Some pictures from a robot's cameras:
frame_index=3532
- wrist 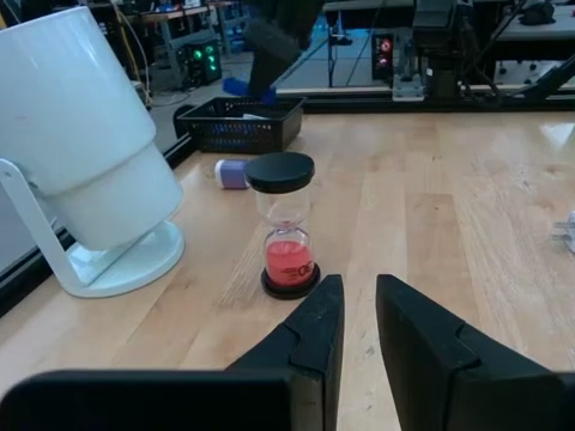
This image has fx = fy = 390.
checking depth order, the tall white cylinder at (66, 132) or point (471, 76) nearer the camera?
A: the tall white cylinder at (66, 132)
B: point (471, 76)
A
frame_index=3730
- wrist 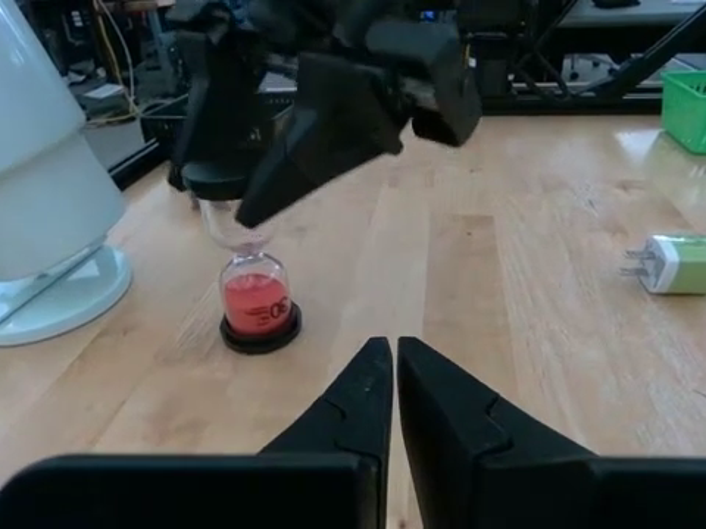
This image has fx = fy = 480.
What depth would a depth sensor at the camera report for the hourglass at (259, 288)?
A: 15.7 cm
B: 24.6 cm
B
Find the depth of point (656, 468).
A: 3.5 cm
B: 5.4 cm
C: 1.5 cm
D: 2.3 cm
A
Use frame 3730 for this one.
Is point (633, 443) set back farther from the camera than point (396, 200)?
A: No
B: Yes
A
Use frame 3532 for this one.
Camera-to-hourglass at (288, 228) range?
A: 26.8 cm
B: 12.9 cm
A
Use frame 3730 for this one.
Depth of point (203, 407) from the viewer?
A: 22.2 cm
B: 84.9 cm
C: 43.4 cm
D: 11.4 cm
A
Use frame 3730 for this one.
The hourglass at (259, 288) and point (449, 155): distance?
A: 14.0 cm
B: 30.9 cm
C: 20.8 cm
B
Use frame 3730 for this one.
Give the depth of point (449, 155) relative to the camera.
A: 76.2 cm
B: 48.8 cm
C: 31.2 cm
B
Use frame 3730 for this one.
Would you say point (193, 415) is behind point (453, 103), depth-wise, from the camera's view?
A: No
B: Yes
B
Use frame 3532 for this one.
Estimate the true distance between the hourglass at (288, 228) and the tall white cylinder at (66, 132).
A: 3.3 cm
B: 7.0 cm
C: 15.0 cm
C
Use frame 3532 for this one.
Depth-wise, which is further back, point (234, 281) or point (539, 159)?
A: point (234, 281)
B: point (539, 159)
B
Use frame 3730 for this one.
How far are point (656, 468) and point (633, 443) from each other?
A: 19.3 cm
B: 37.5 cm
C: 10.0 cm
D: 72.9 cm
A
